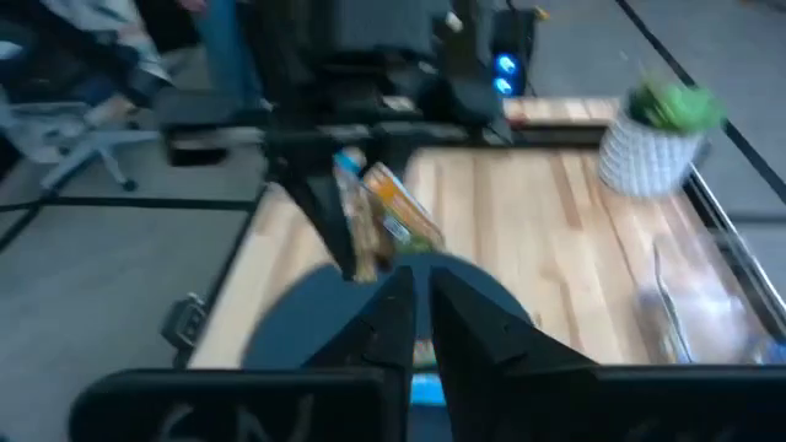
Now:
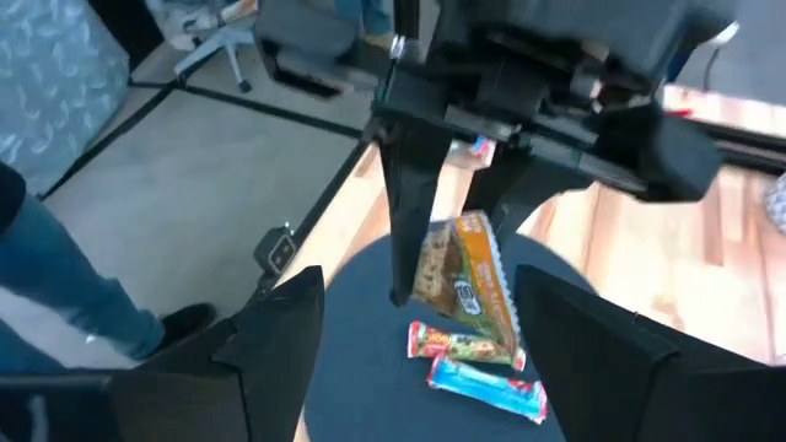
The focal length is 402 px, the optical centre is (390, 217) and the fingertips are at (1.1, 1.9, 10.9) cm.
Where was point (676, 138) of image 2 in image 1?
[463, 88]
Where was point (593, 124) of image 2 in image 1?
[416, 103]
